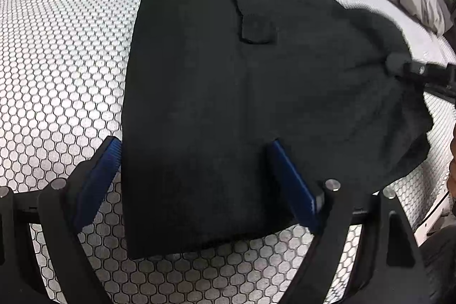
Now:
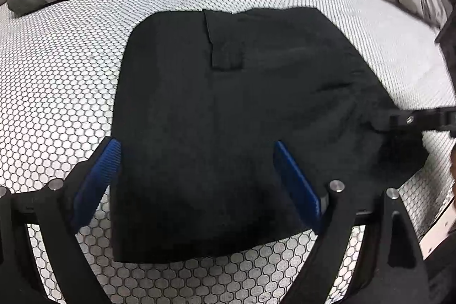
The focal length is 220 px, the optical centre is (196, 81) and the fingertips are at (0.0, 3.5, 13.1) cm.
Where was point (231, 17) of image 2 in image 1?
out of view
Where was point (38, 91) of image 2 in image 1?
[35, 52]
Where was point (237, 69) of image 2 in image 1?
[268, 43]
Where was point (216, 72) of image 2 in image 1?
[246, 44]
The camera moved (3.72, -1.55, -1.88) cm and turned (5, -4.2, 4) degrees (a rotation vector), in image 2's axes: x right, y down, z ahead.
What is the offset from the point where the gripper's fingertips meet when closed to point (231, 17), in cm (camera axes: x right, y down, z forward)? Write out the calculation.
In image 1: out of view, so can't triangulate
Depth by eye ≈ 28.9 cm
Right of the camera ≈ 4.8 cm
Down from the camera ≈ -8.7 cm
From the fingertips = (right, down, depth) − fingertips = (4.8, -8.7, 28.9) − (0.0, 3.5, 13.1) = (4.8, -12.2, 15.8) cm
If I closed now, would that point be between the fingertips? no
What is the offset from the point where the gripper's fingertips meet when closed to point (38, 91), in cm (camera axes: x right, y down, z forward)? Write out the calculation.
In image 1: (35, 52)
Lens distortion: too large to triangulate
Depth by eye ≈ 23.0 cm
Right of the camera ≈ -20.4 cm
Down from the camera ≈ 1.3 cm
From the fingertips = (right, down, depth) − fingertips = (-20.4, 1.3, 23.0) − (0.0, 3.5, 13.1) = (-20.4, -2.2, 9.9) cm
If I closed now, would that point be between the fingertips? no
